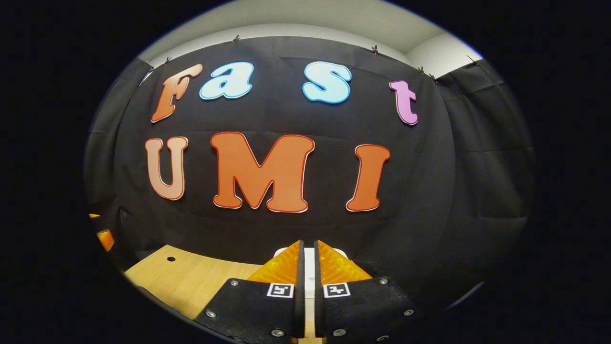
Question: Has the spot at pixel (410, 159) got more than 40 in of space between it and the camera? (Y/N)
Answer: N.

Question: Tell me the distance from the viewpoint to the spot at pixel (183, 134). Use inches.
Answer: ~15.7 in.

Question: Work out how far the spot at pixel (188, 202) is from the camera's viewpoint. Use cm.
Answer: ~44.7 cm.

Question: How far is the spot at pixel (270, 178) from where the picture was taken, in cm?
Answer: ~47.0 cm.

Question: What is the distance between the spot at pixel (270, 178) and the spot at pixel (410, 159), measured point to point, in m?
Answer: ~0.579 m.

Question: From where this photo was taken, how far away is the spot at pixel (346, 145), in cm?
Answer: ~49.2 cm.

